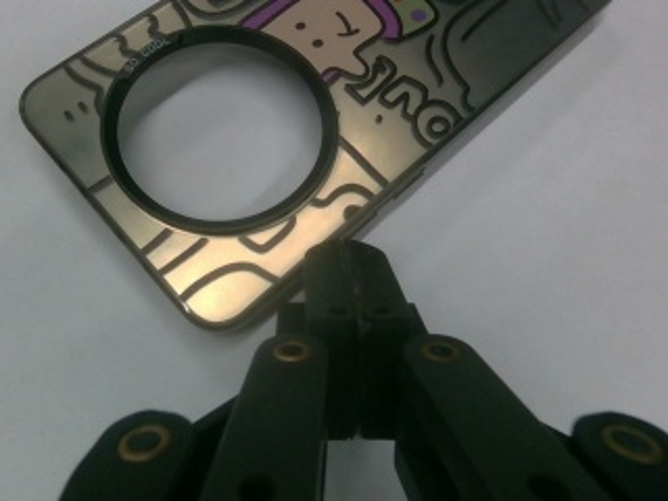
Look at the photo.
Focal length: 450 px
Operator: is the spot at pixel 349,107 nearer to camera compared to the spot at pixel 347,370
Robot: no
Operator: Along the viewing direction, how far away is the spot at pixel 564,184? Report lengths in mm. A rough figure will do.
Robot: 135 mm
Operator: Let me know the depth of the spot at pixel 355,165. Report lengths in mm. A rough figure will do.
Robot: 99 mm
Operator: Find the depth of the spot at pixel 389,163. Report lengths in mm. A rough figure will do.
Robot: 101 mm
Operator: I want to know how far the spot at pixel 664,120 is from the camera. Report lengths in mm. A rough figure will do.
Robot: 148 mm
